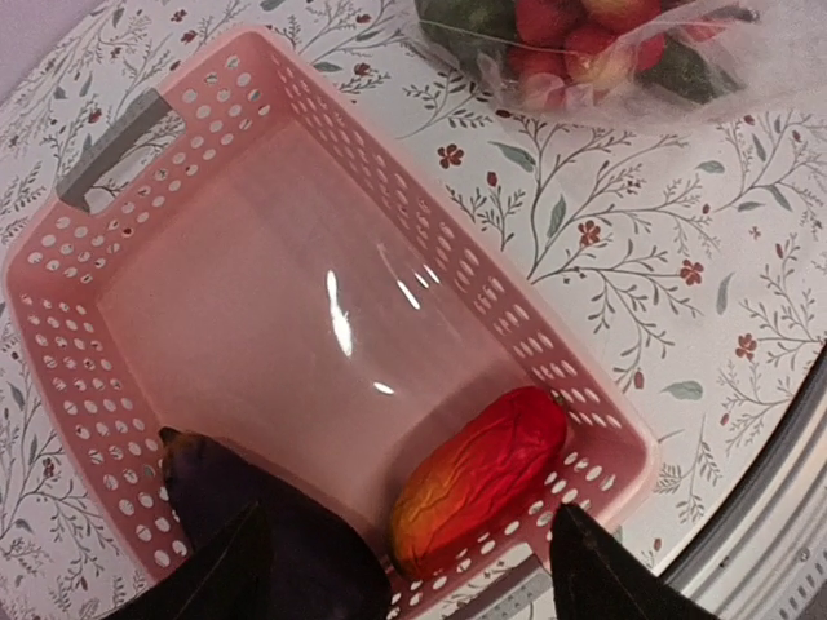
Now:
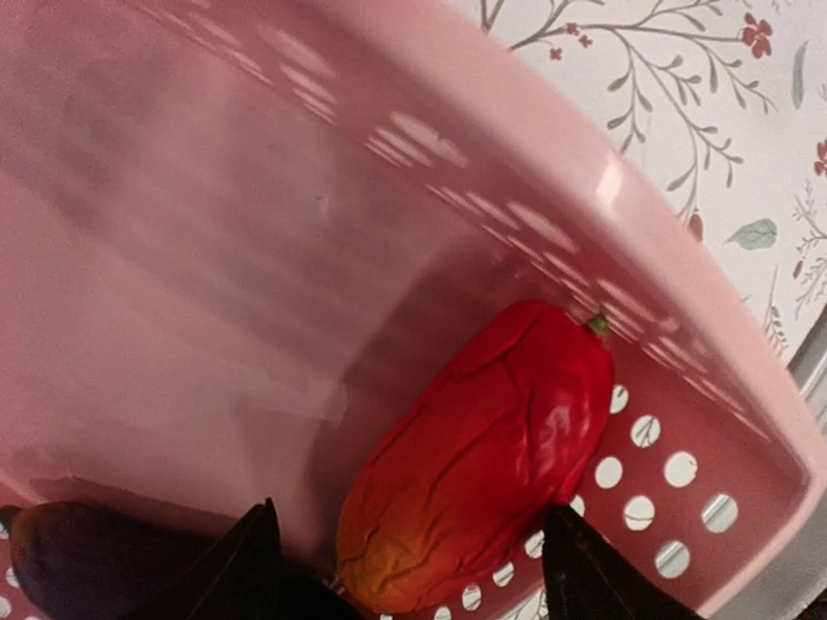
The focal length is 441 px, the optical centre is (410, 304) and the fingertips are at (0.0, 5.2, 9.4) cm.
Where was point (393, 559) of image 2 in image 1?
[430, 493]
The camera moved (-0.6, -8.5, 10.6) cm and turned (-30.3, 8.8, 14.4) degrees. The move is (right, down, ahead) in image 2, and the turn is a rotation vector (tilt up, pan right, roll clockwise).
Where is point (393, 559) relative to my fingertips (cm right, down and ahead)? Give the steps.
In image 1: (430, 493)
Lens distortion: large, but it has little effect on this depth
With the camera's turn undone = (430, 493) rotated by (30.3, -8.8, -14.4) degrees = (377, 249)
Parallax in y = 249 - 559 = -310 px
Pixels from centre = 249 - 304 = -55 px
Depth = (focal length × move down - pixels from centre × move ahead) / parallax = (441 × (-8.5) - (-55) × 10.6) / (-310) = (-3748.5 - (-583)) / (-310) = -3165.5 / (-310) = 10.2 cm
Right of the camera ≈ -0.4 cm
Down from the camera ≈ 6.7 cm
From the fingertips = (right, down, depth) - fingertips = (-0.4, 6.7, 10.2) - (0.0, 5.2, 9.4) = (-0.4, 1.5, 0.8) cm
Between the fingers? maybe
